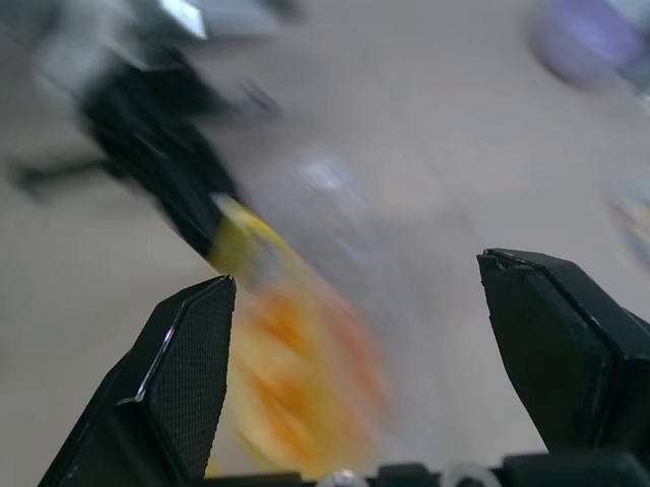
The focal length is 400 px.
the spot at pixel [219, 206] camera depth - 16.5 centimeters
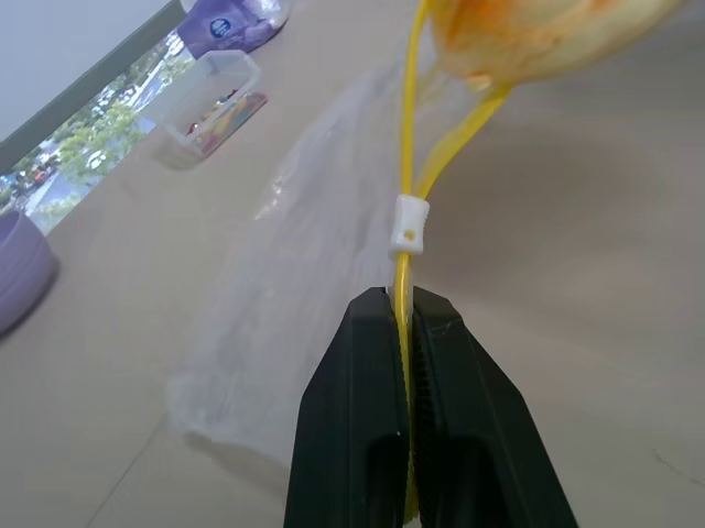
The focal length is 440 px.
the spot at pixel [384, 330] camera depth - 7.4 centimeters
